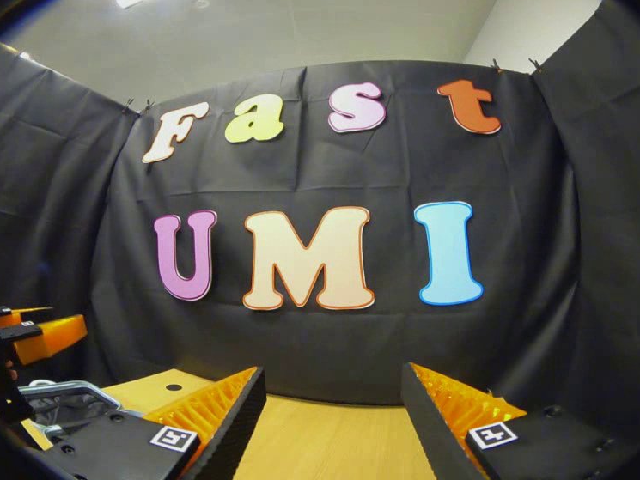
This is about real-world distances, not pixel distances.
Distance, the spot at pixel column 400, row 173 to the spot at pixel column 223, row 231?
The direct distance between the spot at pixel column 400, row 173 and the spot at pixel column 223, row 231 works out to 54.9 cm.
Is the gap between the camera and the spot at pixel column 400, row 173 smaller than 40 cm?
No
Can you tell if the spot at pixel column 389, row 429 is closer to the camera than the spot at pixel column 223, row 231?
Yes
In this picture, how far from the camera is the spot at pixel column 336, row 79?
The spot at pixel column 336, row 79 is at a depth of 84.0 cm.
